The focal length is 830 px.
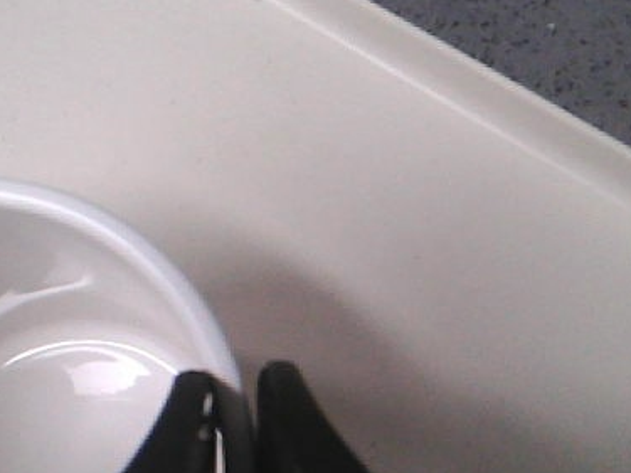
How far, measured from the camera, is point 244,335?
211 millimetres

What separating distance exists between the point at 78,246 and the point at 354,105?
4.51 inches

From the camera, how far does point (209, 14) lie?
0.23 meters

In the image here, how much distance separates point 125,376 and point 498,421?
0.09 metres

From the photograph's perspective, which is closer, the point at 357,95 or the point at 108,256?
the point at 108,256

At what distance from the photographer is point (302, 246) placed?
218 mm

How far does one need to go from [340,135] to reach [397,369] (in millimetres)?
64

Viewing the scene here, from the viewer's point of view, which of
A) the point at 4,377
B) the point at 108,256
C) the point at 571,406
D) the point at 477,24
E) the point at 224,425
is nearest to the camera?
the point at 224,425

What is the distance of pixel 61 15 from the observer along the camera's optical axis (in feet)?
0.77

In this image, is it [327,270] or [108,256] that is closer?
[108,256]

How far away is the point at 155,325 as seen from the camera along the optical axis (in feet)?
0.52

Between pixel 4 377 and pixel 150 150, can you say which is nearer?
pixel 4 377

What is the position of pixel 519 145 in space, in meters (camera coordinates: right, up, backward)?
(0.054, 0.024, -0.227)

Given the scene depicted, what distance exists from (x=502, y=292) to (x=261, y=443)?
0.13 meters

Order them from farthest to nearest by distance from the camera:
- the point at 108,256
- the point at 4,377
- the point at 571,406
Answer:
1. the point at 571,406
2. the point at 4,377
3. the point at 108,256

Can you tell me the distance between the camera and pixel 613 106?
0.23 meters

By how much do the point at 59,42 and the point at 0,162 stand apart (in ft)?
0.13

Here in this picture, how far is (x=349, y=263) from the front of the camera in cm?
21.7

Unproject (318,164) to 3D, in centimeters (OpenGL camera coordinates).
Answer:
(0.1, 2.0, -22.4)

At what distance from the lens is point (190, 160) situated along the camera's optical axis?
223 millimetres

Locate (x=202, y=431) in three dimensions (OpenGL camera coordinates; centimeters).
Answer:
(-1.3, -2.2, -9.3)

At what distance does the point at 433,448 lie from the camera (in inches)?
8.10

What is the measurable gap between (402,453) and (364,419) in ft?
0.04
